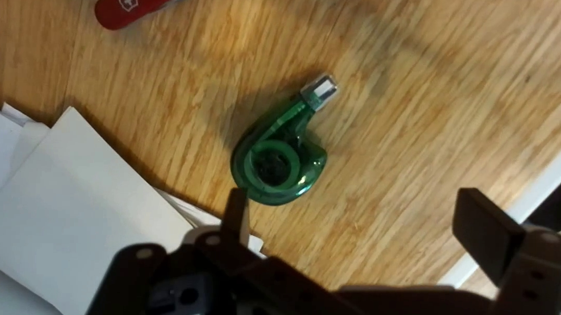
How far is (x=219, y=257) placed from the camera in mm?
107

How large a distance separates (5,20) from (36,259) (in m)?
0.18

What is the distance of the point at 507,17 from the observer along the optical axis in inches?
7.12

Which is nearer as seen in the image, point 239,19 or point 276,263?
point 276,263

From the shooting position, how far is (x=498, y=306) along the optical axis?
0.08 m

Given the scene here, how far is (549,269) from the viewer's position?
0.306 ft

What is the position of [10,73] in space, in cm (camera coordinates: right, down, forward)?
(-17.7, -5.5, 25.1)

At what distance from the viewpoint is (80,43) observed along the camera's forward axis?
232mm

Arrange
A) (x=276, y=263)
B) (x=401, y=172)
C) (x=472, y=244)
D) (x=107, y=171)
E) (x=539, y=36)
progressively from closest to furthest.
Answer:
(x=276, y=263), (x=472, y=244), (x=539, y=36), (x=401, y=172), (x=107, y=171)

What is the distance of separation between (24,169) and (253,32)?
7.40 inches

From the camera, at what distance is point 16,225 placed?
287 mm

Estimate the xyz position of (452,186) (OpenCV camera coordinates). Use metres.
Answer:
(0.099, 0.017, 0.221)

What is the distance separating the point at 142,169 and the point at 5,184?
105 millimetres

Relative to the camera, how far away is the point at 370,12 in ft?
0.63

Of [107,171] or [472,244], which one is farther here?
[107,171]

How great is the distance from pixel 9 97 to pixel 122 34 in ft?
0.34

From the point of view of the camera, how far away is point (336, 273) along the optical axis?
0.26 m

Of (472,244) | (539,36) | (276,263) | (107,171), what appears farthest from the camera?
(107,171)

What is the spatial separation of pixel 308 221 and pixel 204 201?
71mm

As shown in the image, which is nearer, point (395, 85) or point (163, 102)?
point (395, 85)

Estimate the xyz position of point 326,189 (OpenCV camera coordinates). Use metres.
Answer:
(0.029, 0.020, 0.237)

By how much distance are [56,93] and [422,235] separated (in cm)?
25.1

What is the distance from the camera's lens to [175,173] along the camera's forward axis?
25.6cm
